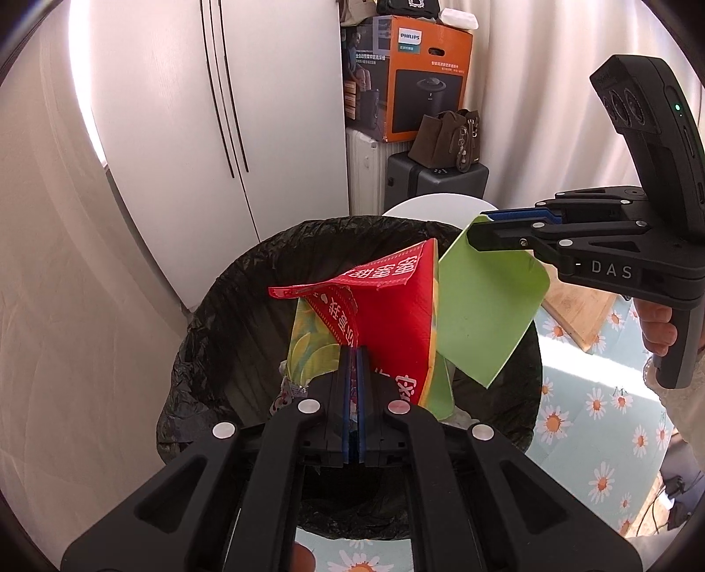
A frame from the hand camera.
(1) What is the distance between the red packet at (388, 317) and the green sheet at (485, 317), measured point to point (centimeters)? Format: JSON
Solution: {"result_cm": 8.3}
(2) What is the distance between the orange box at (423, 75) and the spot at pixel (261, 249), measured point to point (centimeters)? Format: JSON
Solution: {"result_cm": 99.6}
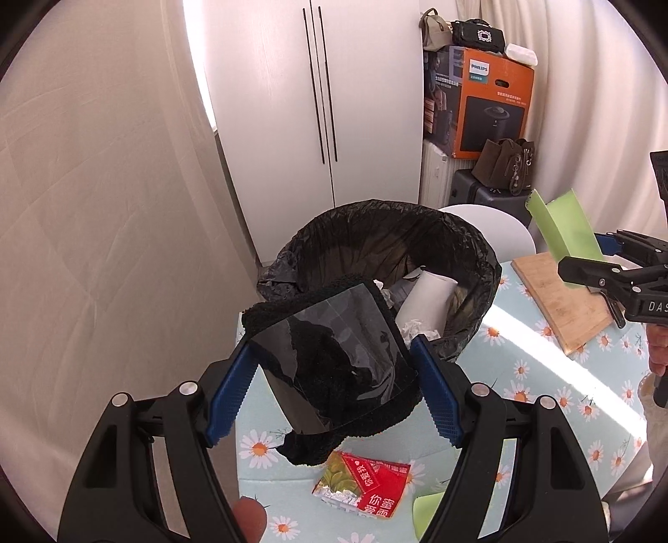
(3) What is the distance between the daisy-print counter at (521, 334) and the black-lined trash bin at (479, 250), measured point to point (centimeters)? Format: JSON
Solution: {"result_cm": 24.4}
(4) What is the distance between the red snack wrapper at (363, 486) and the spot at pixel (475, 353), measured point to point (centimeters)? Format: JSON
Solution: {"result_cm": 27.0}
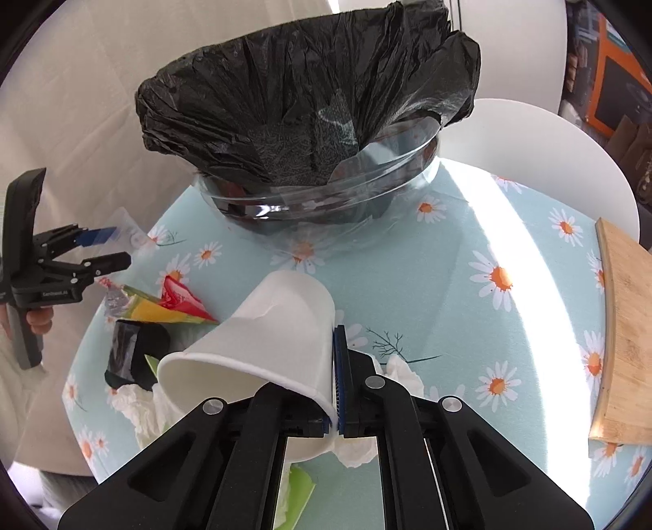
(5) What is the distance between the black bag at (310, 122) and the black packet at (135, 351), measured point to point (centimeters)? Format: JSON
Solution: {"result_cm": 20.9}
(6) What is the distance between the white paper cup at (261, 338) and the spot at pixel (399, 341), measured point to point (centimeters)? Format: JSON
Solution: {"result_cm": 11.5}
